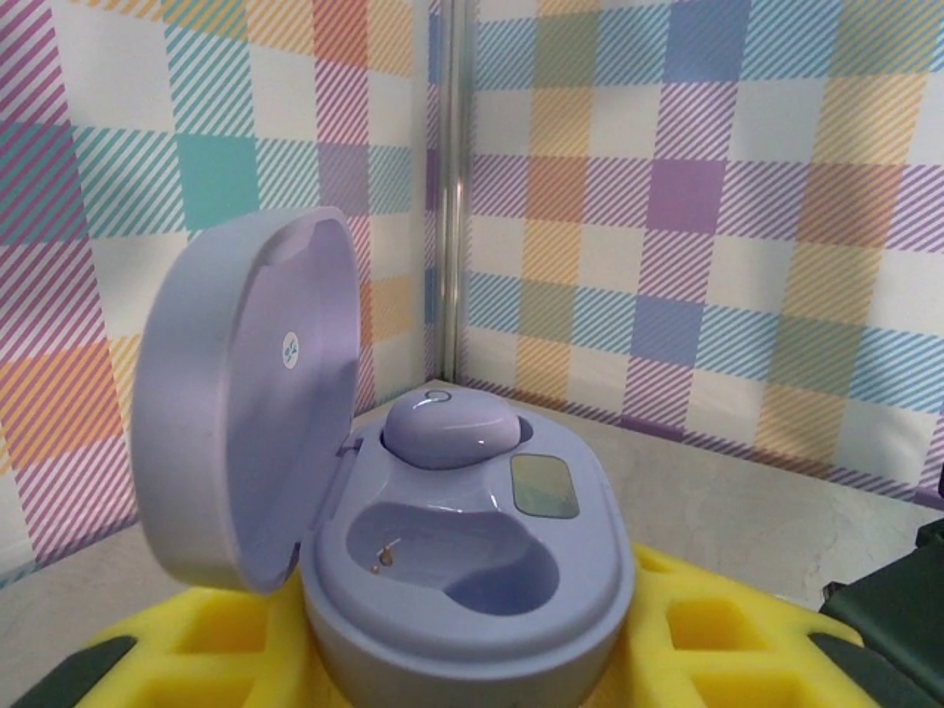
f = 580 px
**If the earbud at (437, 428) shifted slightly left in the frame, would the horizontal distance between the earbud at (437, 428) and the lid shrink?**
Yes.

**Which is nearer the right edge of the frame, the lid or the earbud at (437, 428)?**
The earbud.

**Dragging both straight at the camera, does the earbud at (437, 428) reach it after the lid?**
Yes.

